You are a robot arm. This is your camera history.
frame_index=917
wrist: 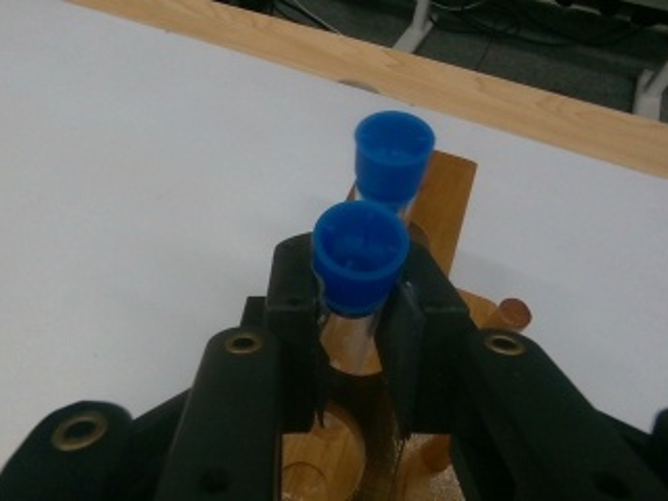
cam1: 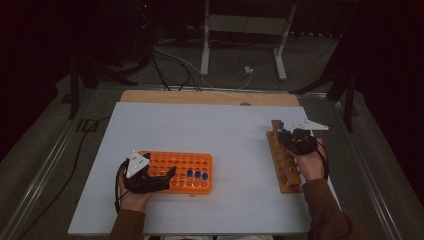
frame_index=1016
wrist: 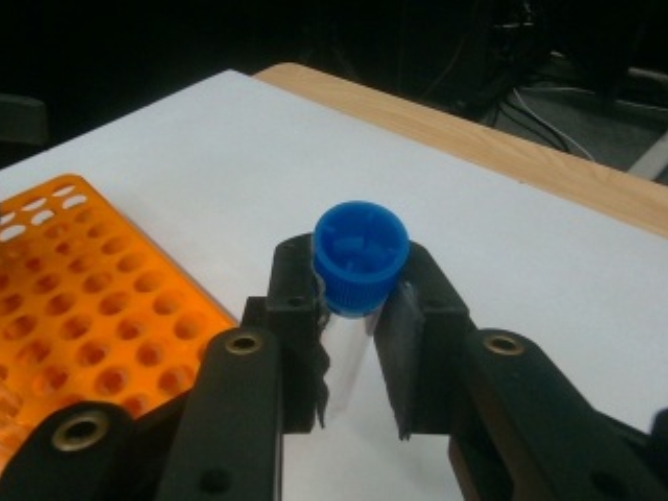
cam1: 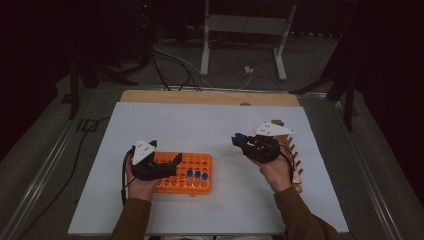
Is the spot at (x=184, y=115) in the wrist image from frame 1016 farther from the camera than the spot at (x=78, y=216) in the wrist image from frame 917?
Yes

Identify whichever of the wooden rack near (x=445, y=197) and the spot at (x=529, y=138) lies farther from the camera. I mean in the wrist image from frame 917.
The spot at (x=529, y=138)

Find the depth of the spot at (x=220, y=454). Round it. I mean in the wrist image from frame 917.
2 inches

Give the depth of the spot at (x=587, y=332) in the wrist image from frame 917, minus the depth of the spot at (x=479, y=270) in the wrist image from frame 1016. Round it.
-4 inches

